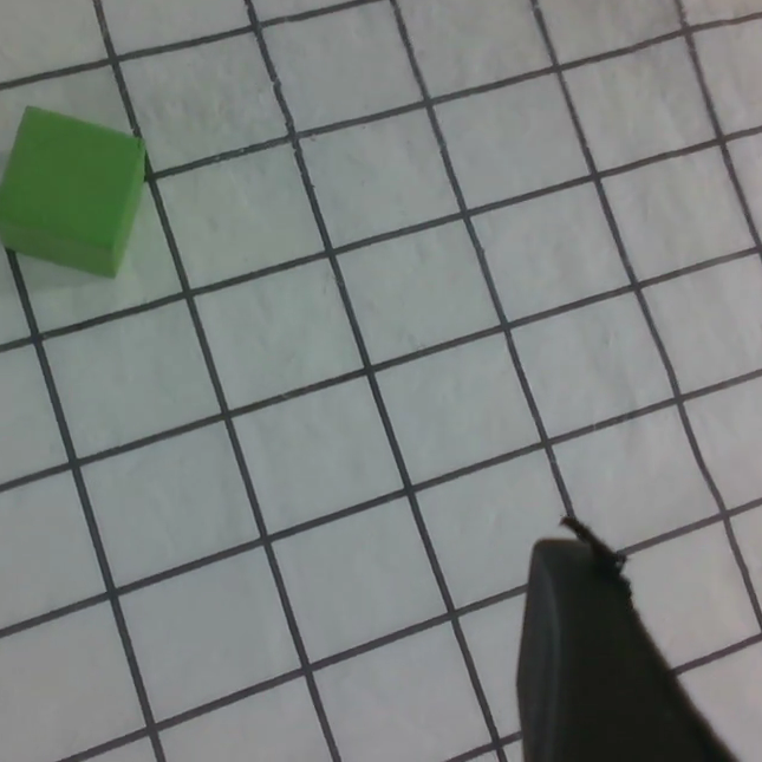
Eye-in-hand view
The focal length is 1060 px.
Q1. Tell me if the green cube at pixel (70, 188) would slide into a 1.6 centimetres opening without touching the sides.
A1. No.

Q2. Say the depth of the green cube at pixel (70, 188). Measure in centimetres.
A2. 30.6 centimetres.

